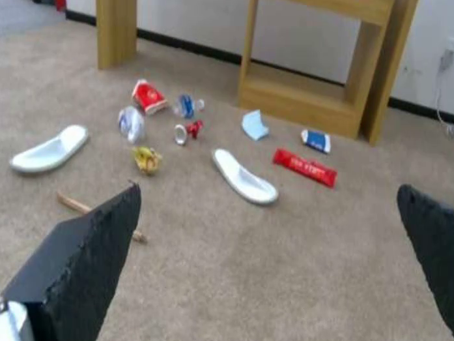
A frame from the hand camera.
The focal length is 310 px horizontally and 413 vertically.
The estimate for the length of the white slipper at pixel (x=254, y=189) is 24 cm.
